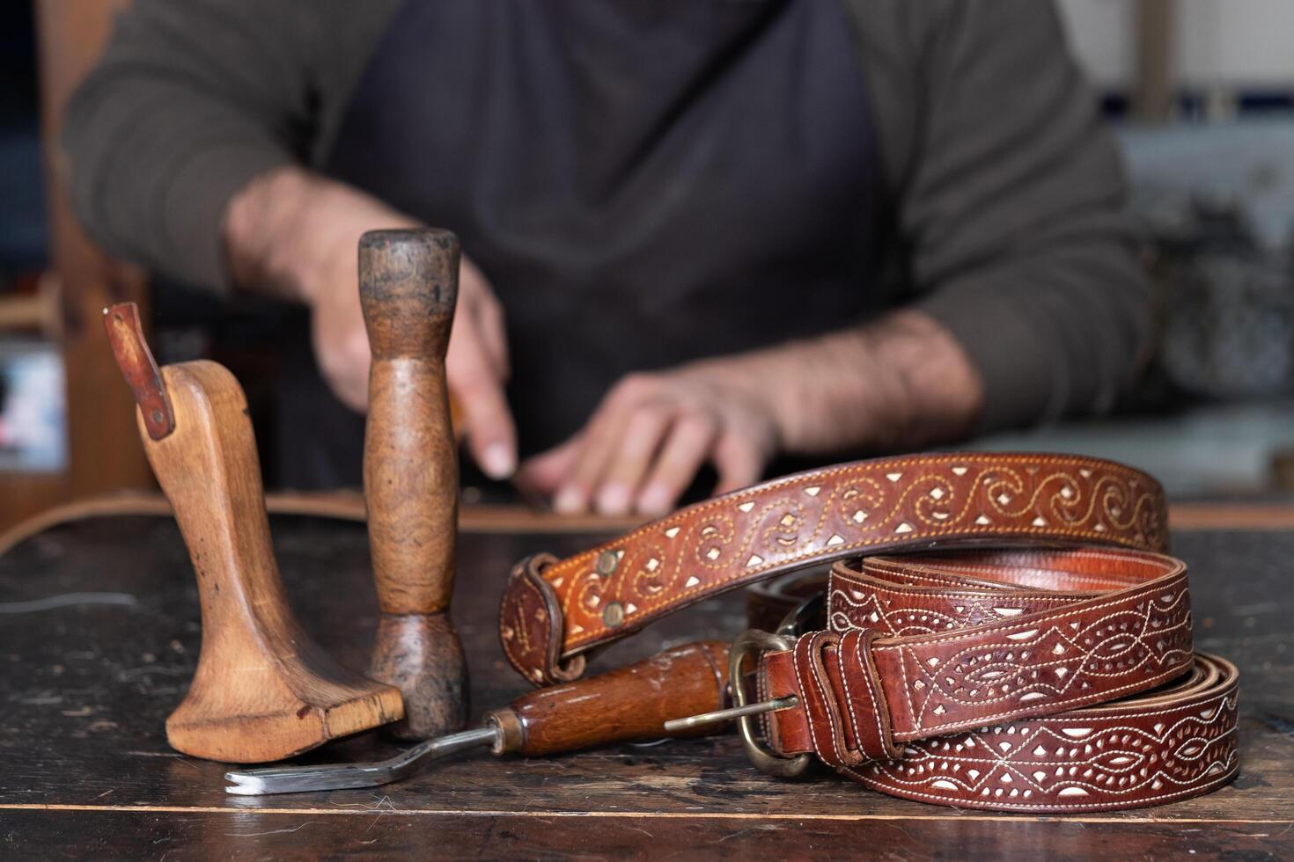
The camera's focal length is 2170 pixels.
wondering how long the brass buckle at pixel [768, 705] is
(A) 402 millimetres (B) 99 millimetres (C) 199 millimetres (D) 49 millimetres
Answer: D
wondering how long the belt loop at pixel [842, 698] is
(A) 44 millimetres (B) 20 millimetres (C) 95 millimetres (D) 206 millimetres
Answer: A
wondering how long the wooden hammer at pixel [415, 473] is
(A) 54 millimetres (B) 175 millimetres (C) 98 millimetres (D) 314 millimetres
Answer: B
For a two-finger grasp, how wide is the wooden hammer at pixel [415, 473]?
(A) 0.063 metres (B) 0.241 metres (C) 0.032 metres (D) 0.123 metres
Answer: C
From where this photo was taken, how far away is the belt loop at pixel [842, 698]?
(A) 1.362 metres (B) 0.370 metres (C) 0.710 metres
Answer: C
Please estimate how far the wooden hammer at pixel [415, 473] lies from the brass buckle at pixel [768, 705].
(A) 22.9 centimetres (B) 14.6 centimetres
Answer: B
